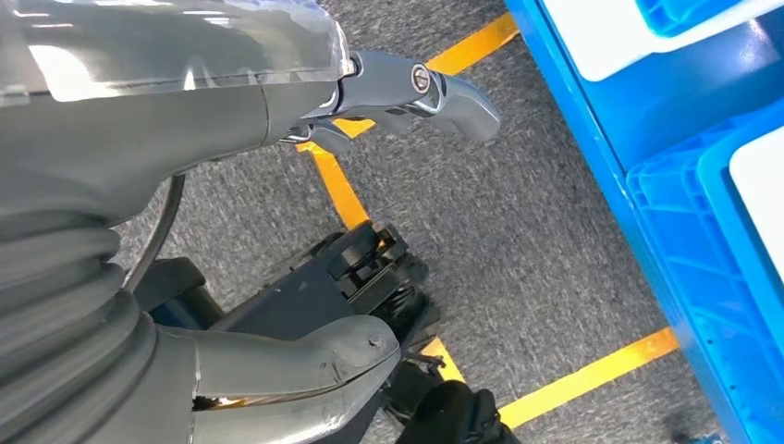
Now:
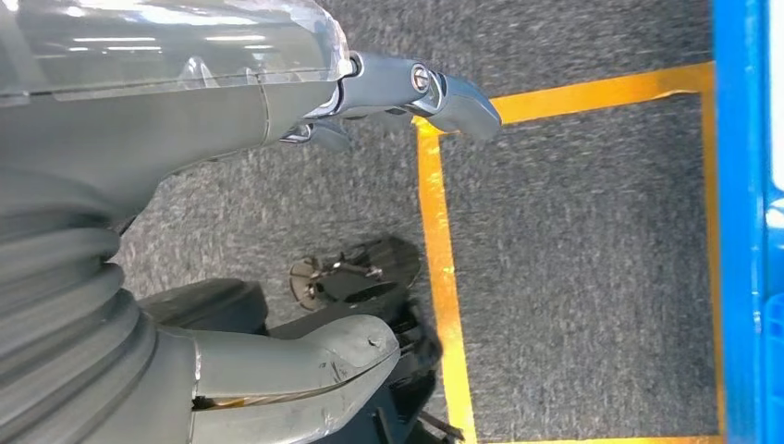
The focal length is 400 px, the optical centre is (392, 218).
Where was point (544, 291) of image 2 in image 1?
[483, 251]
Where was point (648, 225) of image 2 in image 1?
[545, 155]
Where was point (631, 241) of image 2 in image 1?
[538, 175]
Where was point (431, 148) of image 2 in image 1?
[330, 164]
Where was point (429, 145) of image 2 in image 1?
[327, 162]
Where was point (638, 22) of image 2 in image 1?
out of view
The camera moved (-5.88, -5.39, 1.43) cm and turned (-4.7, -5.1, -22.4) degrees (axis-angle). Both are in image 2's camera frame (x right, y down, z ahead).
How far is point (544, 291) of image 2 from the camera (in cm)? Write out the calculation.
In image 1: (483, 251)
Lens distortion: small
Without the rotation = (483, 251) rotated by (4.7, 5.1, 22.4) degrees = (506, 259)
Shift in x = 506 - 544 = -38 px
Pixels from centre = 506 - 392 = 114 px
Depth = (focal length * move right - pixels from centre * move ahead) / shift = (400 * (-5.88) - 114 * 1.43) / (-38) = (-2352 - 163.02) / (-38) = -2515.02 / (-38) = 66.2 cm
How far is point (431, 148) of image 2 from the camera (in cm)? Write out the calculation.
In image 1: (330, 164)
Lens distortion: small
Without the rotation = (330, 164) rotated by (4.7, 5.1, 22.4) degrees = (396, 118)
Shift in x = 396 - 431 = -35 px
Pixels from centre = 396 - 392 = 4 px
Depth = (focal length * move right - pixels from centre * move ahead) / shift = (400 * (-5.88) - 4 * 1.43) / (-35) = (-2352 - 5.72) / (-35) = -2357.72 / (-35) = 67.4 cm
